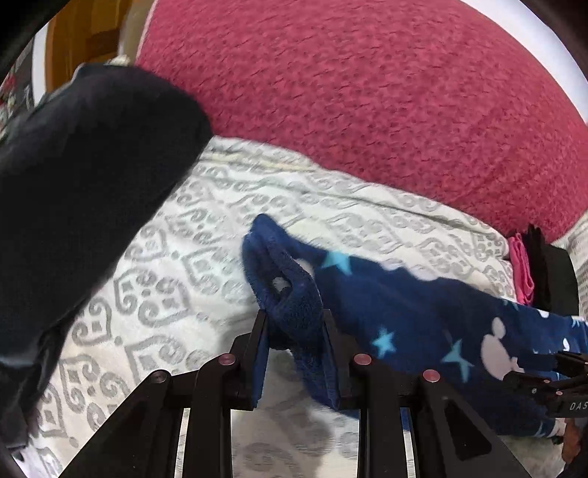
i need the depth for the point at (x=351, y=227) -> Roughly 32.5 cm.
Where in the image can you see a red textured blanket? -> (x=368, y=90)
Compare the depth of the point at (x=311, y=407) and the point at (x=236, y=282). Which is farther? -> The point at (x=236, y=282).
